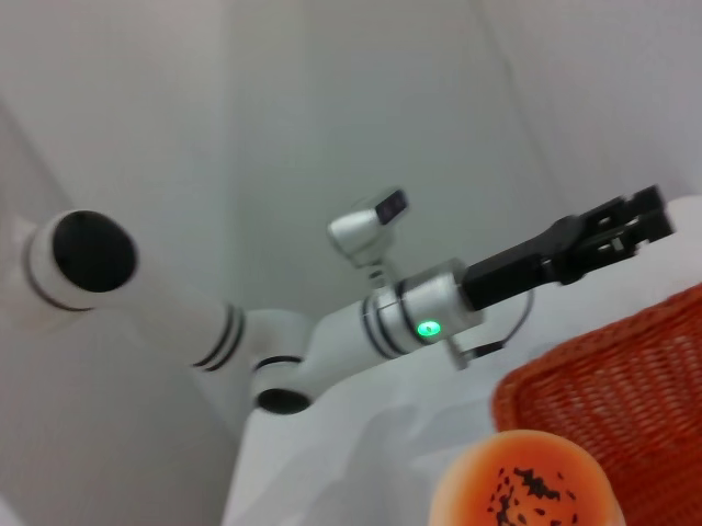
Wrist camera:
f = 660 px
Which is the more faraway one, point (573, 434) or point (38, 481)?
Point (38, 481)
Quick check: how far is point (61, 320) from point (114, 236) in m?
0.083 meters
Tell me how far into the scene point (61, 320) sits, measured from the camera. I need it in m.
0.560 meters
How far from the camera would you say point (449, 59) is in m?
1.046 meters
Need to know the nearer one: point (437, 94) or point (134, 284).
Point (134, 284)
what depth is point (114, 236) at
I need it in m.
0.561 meters
